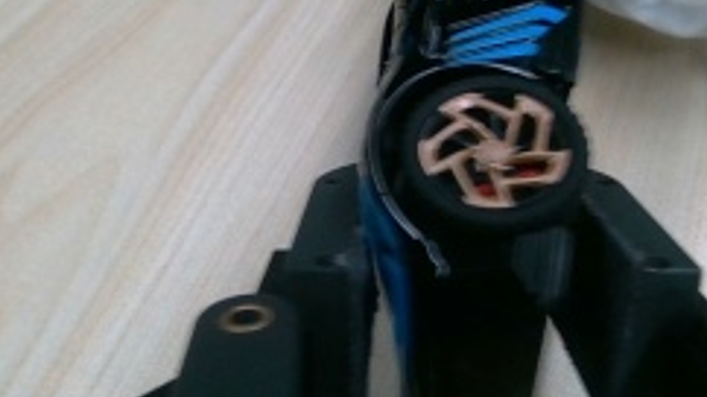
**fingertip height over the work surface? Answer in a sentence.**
To bring its tips level with the work surface, the hand must descend 2.6 cm.

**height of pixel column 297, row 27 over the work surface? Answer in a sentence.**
Relative to the work surface, the height of pixel column 297, row 27 is 0.0 cm.

